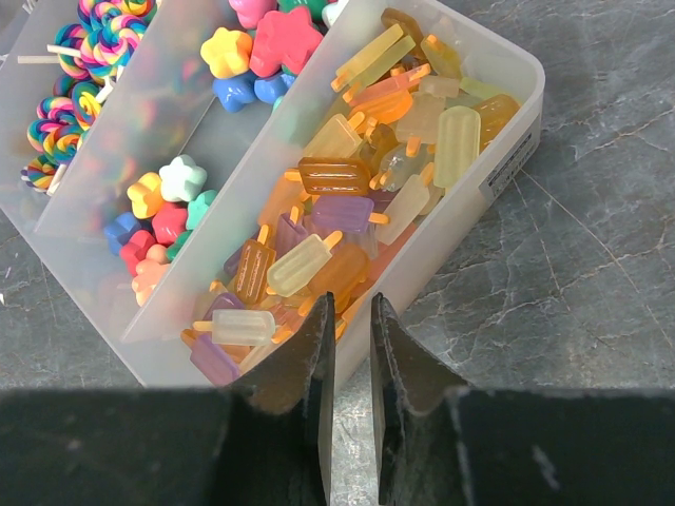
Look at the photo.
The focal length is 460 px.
### Please compare point (670, 348) and point (321, 34) and say which is nearer to the camera.
point (670, 348)

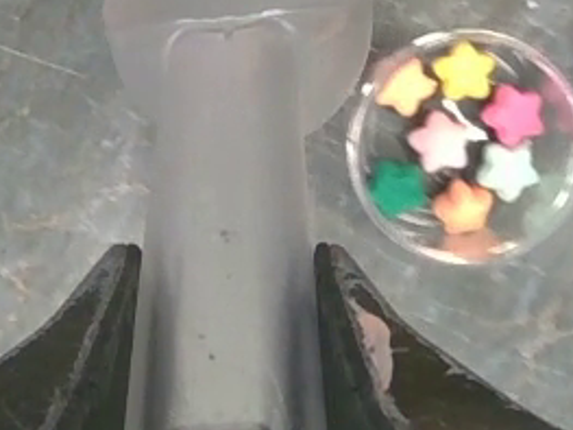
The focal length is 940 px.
### Please compare point (404, 265) and point (430, 413) and say which is nearer to the camera.
point (430, 413)

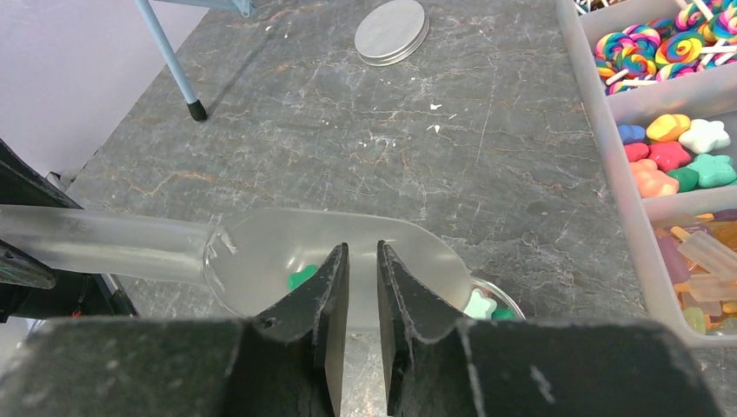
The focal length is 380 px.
### Please compare point (128, 328) and point (704, 242) and say which is nearer to the camera.
point (128, 328)

